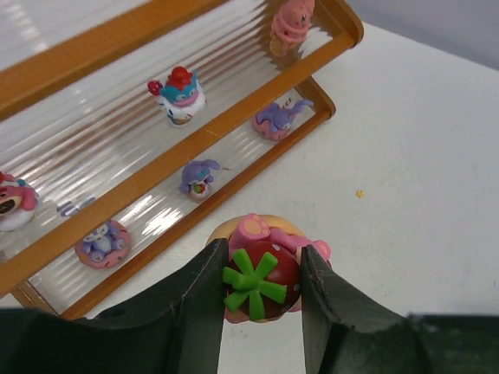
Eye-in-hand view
Does the strawberry-topped toy located at (182, 99) measure under 0.98 inches across?
Answer:
No.
With respect to the purple bunny located at (195, 172), where is the strawberry-topped toy located at (182, 99) in depth from the camera: closer or farther?
Answer:
Closer.
On the screen, to get to the strawberry-topped toy located at (182, 99), which vertical direction does the purple bunny located at (195, 172) need to take?
Answer:
Up.
